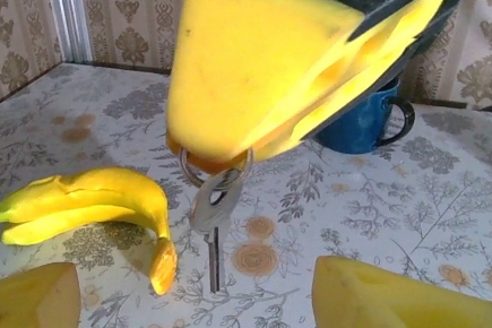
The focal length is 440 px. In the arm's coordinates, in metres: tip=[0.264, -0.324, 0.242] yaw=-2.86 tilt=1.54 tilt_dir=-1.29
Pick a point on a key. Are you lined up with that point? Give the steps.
Key: at (212, 215)
Spot straight below the gripper: (195, 281)
Gap right in the image ≈ 0.005 m
Gap up in the image ≈ 0.007 m
Image right, in the arm's axes = (cos(yaw), sin(yaw)) = (cos(-2.86), sin(-2.86)) = (-0.961, -0.278)
Image up, in the arm's axes = (-sin(yaw), cos(yaw)) = (0.278, -0.961)
Move = gap right × image right + gap up × image up = 0.005 × (-0.961, -0.278) + 0.007 × (0.278, -0.961) = (-0.003, -0.008) m
New position = tip + move = (0.264, -0.324) + (-0.003, -0.008) = (0.261, -0.332) m
Distance to move = √((-0.003)² + (-0.008)²) = 0.009 m
Lined up (within 0.02 m)? 0.009 < 0.02, so yes
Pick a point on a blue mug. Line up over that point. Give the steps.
Blue mug: at (355, 131)
Spot straight below the gripper: (195, 281)
Gap right in the image ≈ 0.172 m
Gap up in the image ≈ 0.367 m
Image right, in the arm's axes = (cos(yaw), sin(yaw)) = (cos(-2.86), sin(-2.86)) = (-0.961, -0.278)
Image up, in the arm's axes = (-sin(yaw), cos(yaw)) = (0.278, -0.961)
Move = gap right × image right + gap up × image up = 0.172 × (-0.961, -0.278) + 0.367 × (0.278, -0.961) = (-0.063, -0.401) m
New position = tip + move = (0.264, -0.324) + (-0.063, -0.401) = (0.201, -0.725) m
Distance to move = √((-0.063)² + (-0.401)²) = 0.406 m
Already lined up (within 0.02 m)? 0.406 ≥ 0.02, so no
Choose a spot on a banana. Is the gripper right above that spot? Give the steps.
Banana: at (53, 205)
Spot straight below the gripper: (195, 281)
Gap right in the image ≈ -0.138 m
Gap up in the image ≈ 0.249 m
Image right, in the arm's axes = (cos(yaw), sin(yaw)) = (cos(-2.86), sin(-2.86)) = (-0.961, -0.278)
Image up, in the arm's axes = (-sin(yaw), cos(yaw)) = (0.278, -0.961)
Move = gap right × image right + gap up × image up = -0.138 × (-0.961, -0.278) + 0.249 × (0.278, -0.961) = (0.202, -0.201) m
New position = tip + move = (0.264, -0.324) + (0.202, -0.201) = (0.466, -0.525) m
Distance to move = √(0.202² + (-0.201)²) = 0.285 m
Lined up (within 0.02 m)? 0.285 ≥ 0.02, so no
